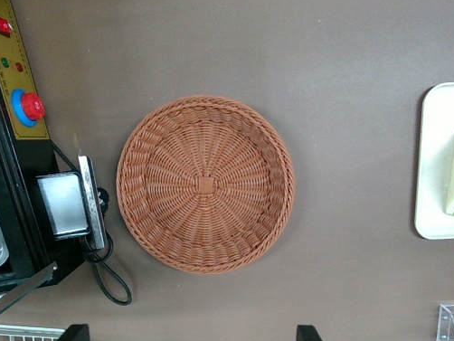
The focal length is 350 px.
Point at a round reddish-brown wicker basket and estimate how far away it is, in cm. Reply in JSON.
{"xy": [206, 184], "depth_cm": 61.0}
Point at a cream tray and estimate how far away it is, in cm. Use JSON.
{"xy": [436, 158], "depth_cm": 59.9}
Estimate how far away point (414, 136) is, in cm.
59.3
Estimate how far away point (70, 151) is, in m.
0.622
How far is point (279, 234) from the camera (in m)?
0.582
